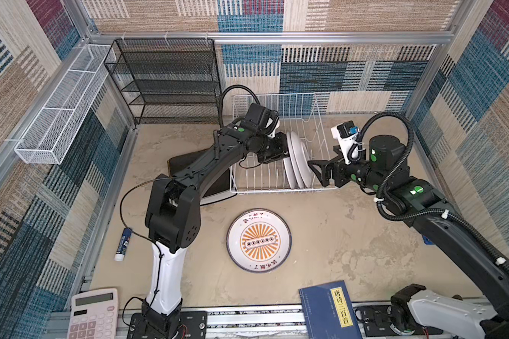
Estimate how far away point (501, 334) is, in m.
0.421
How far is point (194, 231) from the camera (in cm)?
57.1
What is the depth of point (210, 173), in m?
0.592
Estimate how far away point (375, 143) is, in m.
0.576
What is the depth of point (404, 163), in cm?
55.7
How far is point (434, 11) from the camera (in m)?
0.923
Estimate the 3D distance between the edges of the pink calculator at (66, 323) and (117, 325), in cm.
13.2
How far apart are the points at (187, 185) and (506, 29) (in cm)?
90.1
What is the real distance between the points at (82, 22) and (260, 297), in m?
0.985
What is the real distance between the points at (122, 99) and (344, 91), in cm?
89.7
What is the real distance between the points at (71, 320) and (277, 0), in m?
1.060
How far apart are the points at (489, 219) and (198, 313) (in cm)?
86.6
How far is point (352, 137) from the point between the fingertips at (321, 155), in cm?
13.5
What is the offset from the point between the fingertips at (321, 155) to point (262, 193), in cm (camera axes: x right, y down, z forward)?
-15.4, 13.6, 21.6
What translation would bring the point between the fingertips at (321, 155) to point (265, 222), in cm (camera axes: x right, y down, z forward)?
-14.2, 21.8, 15.7
